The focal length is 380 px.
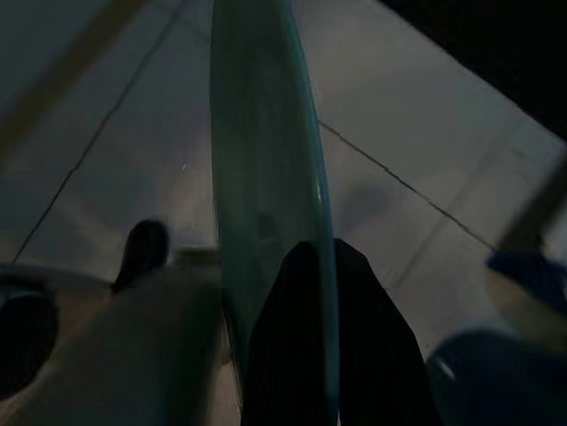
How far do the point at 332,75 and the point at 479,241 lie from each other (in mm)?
394

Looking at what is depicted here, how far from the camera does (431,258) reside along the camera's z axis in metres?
0.666

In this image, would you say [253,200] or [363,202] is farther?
[363,202]

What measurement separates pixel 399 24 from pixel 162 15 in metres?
0.435

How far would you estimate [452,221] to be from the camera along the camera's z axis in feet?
2.187

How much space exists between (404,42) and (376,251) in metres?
0.377

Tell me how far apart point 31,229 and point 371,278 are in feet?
2.602

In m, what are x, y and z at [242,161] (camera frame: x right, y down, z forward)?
(-0.018, -0.023, 0.166)

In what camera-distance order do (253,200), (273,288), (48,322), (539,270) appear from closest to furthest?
(273,288), (253,200), (48,322), (539,270)

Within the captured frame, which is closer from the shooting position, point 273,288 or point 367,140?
point 273,288

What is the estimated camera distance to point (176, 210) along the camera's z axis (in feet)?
2.174

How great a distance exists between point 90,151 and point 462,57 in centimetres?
70.3

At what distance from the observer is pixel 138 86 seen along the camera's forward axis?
2.280 feet

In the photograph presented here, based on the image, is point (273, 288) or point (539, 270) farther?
point (539, 270)

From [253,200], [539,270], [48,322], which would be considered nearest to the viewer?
[253,200]

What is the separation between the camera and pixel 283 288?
75mm

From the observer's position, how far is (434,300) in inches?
26.14

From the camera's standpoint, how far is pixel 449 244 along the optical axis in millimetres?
666

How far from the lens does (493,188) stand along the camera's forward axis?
666mm

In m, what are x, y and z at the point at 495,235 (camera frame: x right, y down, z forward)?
(0.375, 0.039, 0.664)

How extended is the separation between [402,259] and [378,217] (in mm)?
85

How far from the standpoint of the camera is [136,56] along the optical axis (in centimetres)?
69.5

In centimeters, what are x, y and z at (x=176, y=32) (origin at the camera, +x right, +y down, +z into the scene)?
(-20.0, -33.7, 69.3)
